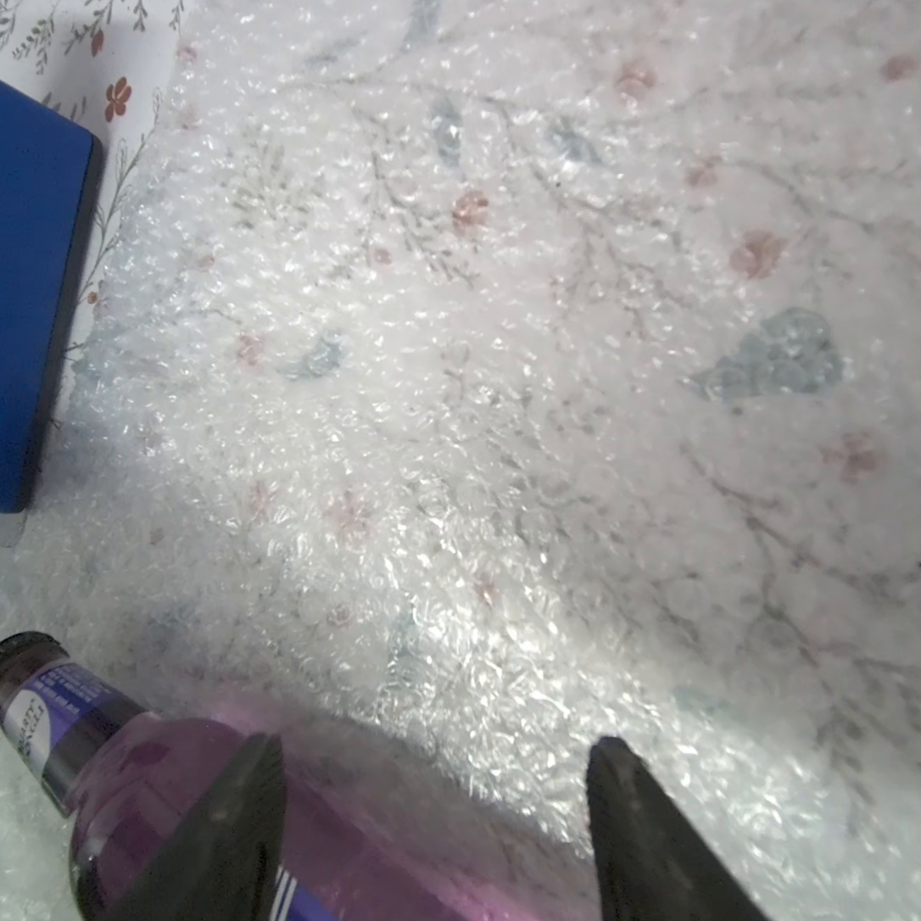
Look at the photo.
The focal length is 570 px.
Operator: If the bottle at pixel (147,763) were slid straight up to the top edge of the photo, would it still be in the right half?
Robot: no
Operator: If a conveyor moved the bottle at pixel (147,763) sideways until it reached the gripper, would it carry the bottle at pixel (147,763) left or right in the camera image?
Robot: right
